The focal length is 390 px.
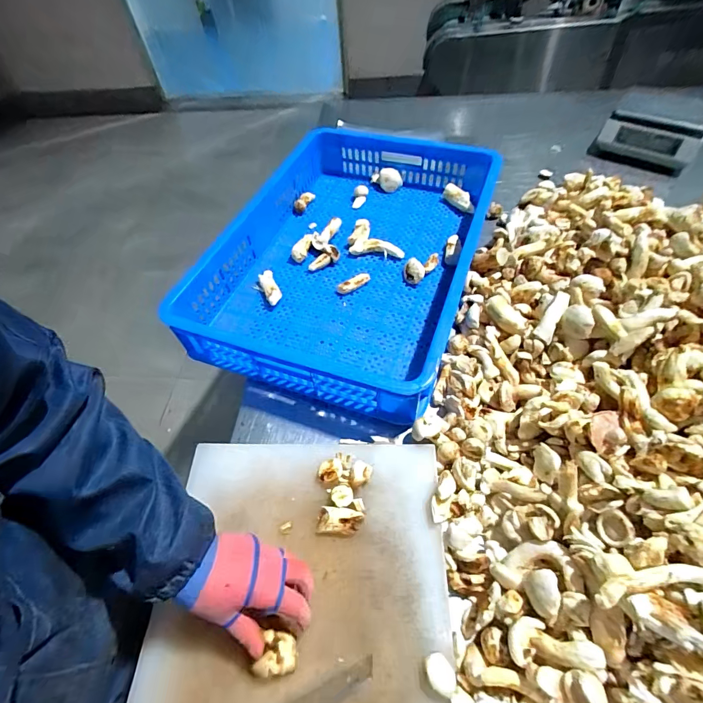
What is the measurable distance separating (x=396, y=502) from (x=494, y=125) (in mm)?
1182

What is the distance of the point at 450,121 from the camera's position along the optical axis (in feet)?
3.99

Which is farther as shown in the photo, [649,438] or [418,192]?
[418,192]

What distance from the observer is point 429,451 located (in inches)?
19.89

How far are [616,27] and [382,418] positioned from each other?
1550mm

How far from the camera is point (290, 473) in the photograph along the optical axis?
0.51m

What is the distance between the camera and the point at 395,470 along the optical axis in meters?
0.49

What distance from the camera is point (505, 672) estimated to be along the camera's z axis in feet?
1.17

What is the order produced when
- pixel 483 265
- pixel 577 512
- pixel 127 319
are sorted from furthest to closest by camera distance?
1. pixel 127 319
2. pixel 483 265
3. pixel 577 512

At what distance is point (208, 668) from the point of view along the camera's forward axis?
39.2 centimetres

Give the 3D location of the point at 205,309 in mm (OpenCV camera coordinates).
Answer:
(-247, -72, 658)

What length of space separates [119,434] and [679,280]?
2.270 feet

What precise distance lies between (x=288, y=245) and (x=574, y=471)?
2.084 feet

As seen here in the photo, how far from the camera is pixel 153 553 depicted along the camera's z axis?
32.5cm

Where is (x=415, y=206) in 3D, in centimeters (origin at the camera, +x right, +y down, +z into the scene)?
(13.8, -31.0, 83.3)

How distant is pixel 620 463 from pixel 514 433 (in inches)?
4.93

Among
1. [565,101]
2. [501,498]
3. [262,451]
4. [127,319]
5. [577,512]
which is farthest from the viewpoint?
[127,319]

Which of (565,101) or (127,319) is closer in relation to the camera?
(565,101)

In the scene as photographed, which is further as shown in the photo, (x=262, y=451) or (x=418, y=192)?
(x=418, y=192)

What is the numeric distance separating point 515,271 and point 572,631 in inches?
19.99

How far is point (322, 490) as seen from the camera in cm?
48.8

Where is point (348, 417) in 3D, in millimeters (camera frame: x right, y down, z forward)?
(-4, 96, 566)

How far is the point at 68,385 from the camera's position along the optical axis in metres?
0.32
